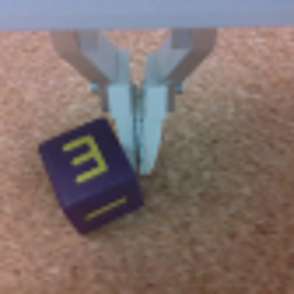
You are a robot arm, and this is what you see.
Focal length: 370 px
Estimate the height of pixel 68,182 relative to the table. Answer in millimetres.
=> 42 millimetres.
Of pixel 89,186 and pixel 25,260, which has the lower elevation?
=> Pixel 25,260.
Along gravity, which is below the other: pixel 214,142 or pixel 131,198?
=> Pixel 214,142.
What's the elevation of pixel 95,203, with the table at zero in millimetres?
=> 32 millimetres.
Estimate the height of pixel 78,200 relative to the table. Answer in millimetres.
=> 41 millimetres.
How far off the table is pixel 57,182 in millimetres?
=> 41 millimetres.
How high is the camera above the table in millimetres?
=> 175 millimetres.
